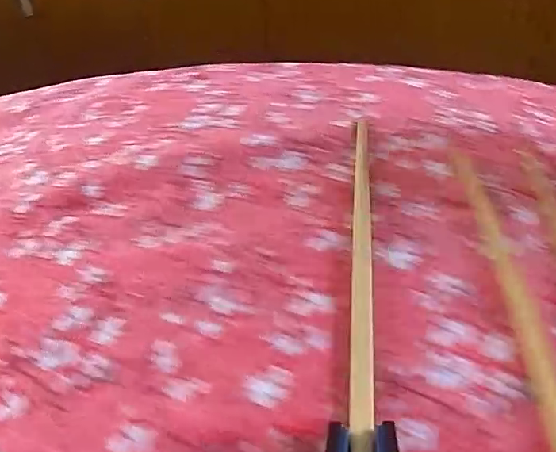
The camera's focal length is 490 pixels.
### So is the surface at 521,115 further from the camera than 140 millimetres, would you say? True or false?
true

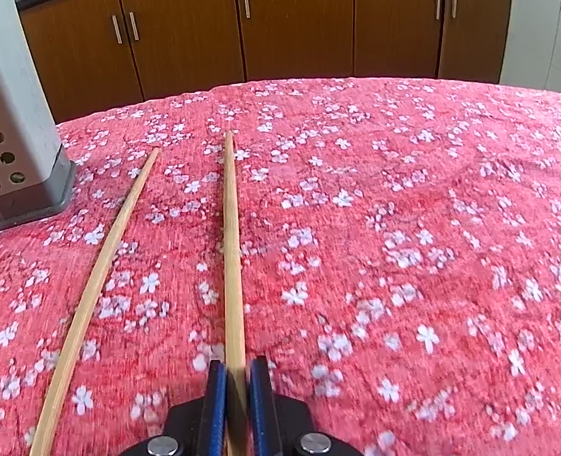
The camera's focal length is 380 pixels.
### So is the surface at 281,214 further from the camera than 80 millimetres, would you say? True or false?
true

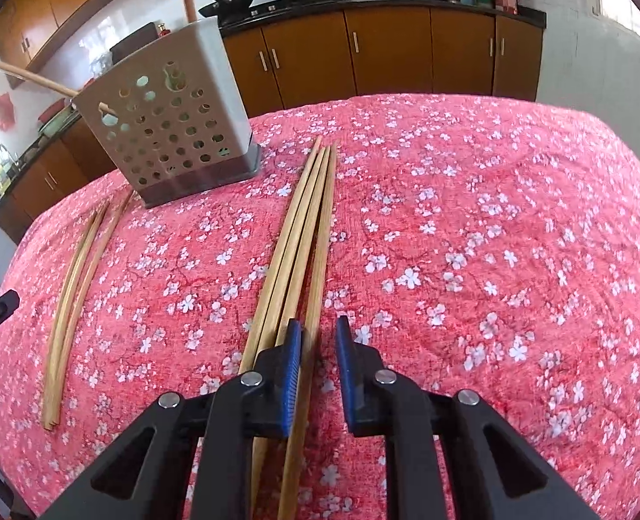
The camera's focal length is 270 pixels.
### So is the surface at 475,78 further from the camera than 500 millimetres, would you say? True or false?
true

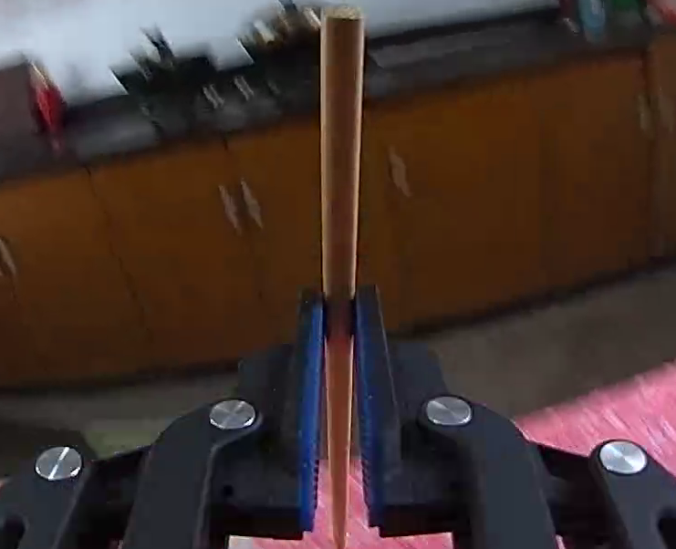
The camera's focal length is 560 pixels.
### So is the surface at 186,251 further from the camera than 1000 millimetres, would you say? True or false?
true

